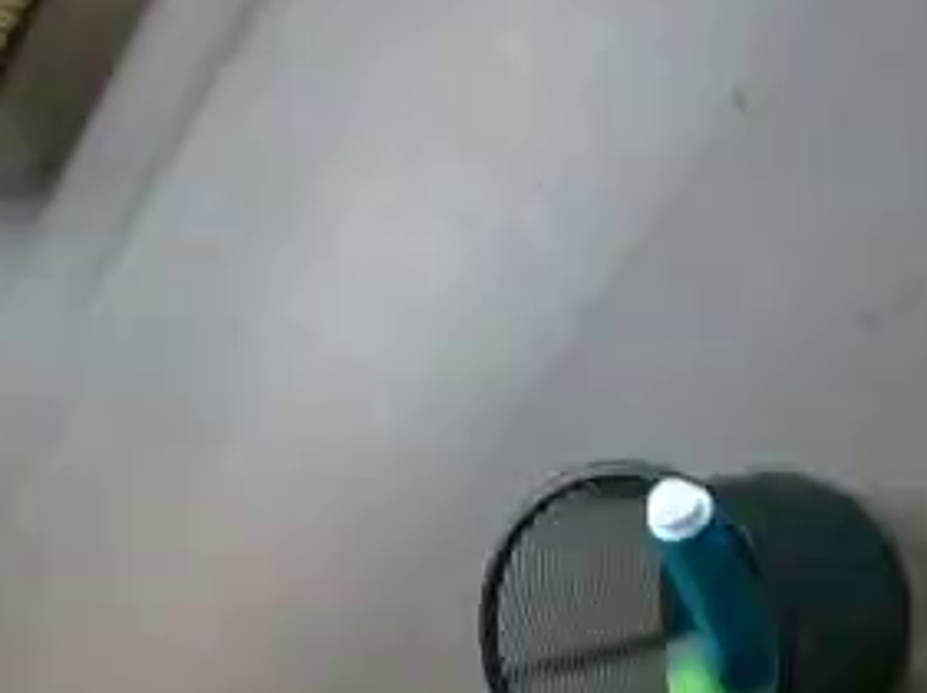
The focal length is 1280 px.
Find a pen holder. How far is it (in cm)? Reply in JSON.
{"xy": [826, 608], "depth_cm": 33.4}
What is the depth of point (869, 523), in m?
0.378
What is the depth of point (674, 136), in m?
0.428
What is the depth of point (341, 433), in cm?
52.0
